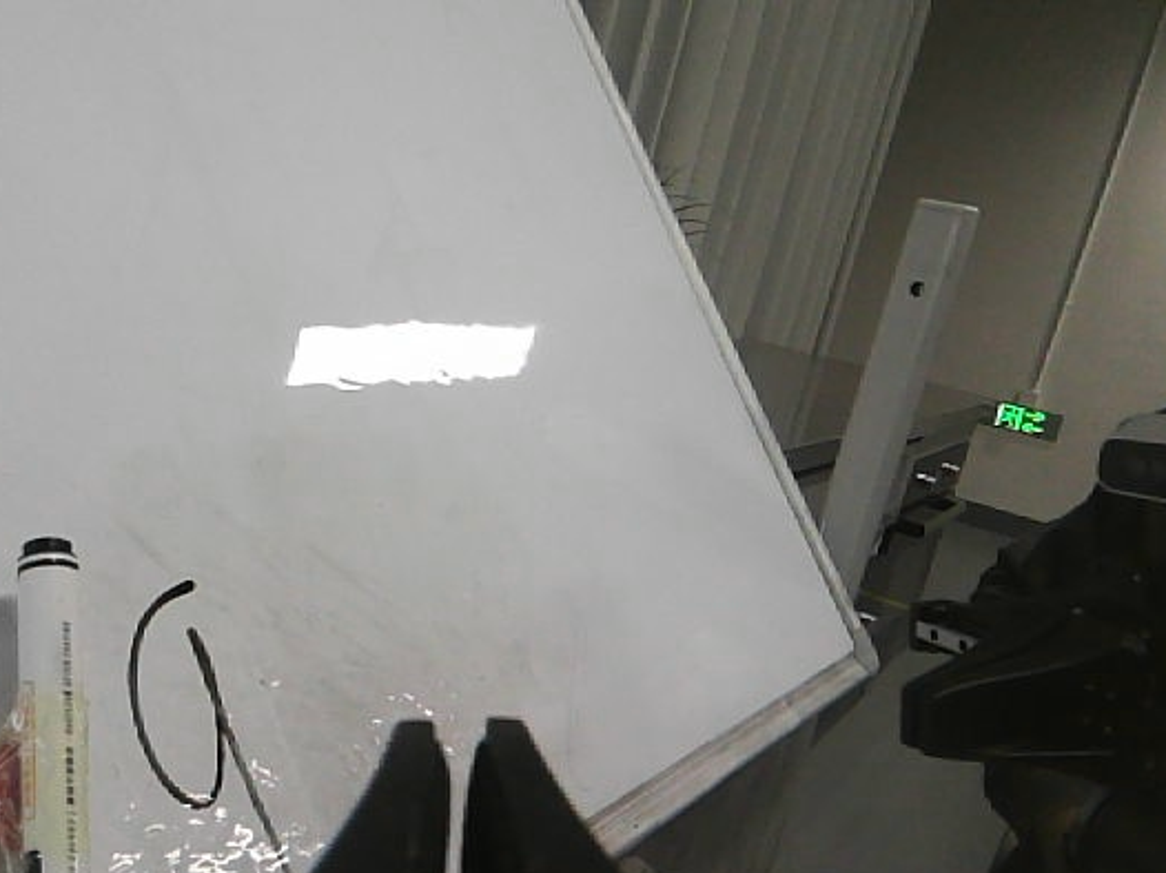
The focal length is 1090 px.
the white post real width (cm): 4.1
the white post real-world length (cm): 25.7
